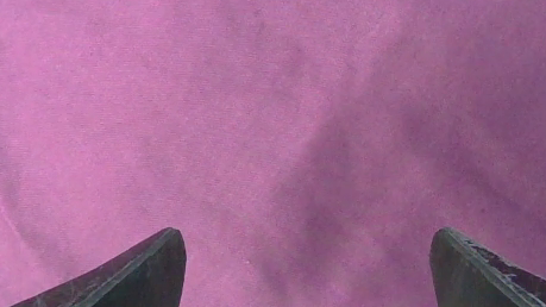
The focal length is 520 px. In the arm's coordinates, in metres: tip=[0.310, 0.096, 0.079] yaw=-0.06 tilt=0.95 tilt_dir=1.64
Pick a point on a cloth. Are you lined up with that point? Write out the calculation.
Cloth: pixel (313, 71)
Where the gripper would land if it went straight down: (340, 228)
Error right in the image ≈ -0.011 m
Error up in the image ≈ 0.068 m
Image right, in the arm's axes = (cos(yaw), sin(yaw)) = (cos(-0.06), sin(-0.06)) = (0.998, -0.060)
Image up, in the arm's axes = (-sin(yaw), cos(yaw)) = (0.060, 0.998)
Move = error right × image right + error up × image up = -0.011 × (0.998, -0.060) + 0.068 × (0.060, 0.998) = (-0.007, 0.069) m
Goal = tip + move = (0.310, 0.096) + (-0.007, 0.069) = (0.303, 0.165) m
Distance to move = √((-0.007)² + 0.069²) = 0.069 m
Lined up (within 0.02 m)? 0.069 ≥ 0.02, so no
